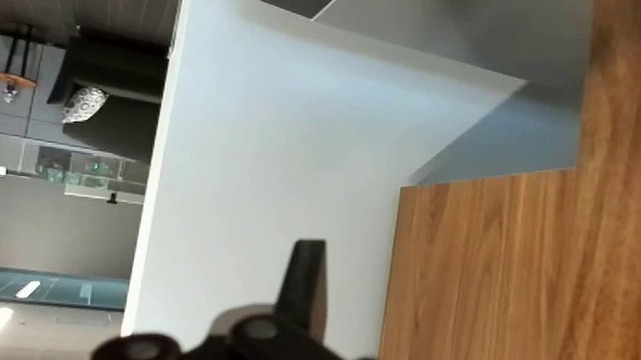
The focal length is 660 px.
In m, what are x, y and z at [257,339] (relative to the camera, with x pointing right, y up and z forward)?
(-0.010, -0.027, 0.113)

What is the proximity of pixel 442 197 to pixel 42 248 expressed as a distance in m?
6.61

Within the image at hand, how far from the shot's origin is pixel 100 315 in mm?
6616

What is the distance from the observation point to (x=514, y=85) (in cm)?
94.8

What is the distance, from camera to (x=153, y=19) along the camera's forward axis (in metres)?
4.66

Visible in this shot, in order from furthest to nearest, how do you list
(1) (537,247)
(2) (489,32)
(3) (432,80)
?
(3) (432,80) > (2) (489,32) > (1) (537,247)

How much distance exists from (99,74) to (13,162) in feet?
5.98

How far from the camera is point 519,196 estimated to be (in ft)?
1.99

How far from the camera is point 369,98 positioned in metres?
0.88

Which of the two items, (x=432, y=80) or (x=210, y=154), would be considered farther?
(x=432, y=80)

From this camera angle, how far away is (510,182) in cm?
63.0

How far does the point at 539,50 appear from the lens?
72.4 cm

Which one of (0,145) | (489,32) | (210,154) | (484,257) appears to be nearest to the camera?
(484,257)

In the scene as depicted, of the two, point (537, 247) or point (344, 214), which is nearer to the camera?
point (537, 247)

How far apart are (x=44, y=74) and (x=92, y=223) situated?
69.25 inches

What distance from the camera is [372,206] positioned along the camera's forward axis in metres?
0.87

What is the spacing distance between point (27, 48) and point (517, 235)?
560.7 centimetres

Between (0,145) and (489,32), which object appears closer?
(489,32)

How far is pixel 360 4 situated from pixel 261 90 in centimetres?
20.9

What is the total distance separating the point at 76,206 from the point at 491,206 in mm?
6594

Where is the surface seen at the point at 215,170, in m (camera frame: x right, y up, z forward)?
(-0.126, 0.012, 0.816)

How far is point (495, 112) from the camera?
936 millimetres

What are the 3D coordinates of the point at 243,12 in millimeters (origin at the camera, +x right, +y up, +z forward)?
(-94, 209, 837)
